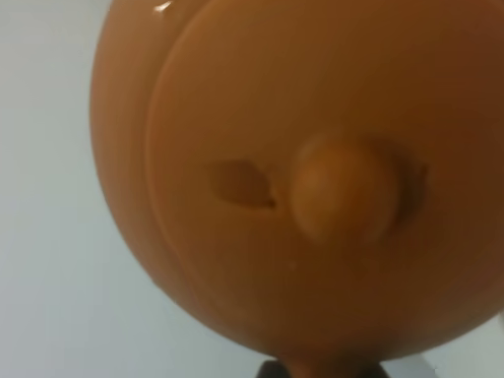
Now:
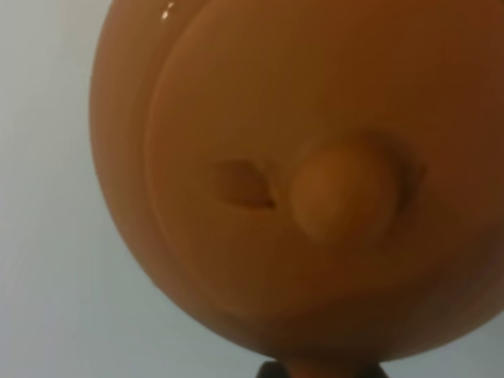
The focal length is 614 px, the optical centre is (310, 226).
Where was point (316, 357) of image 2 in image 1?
moved
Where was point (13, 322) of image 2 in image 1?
out of view
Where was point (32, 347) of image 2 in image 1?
out of view
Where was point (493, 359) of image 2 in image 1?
out of view
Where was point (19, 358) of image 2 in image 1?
out of view
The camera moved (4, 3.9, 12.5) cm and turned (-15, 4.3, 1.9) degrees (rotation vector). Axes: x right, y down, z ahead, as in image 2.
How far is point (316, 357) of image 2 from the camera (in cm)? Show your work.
Match in image 1: it moved, so can't triangulate
Depth ≈ 9.9 cm
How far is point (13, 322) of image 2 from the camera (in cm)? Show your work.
Match in image 1: out of view, so can't triangulate
Depth ≈ 22.9 cm
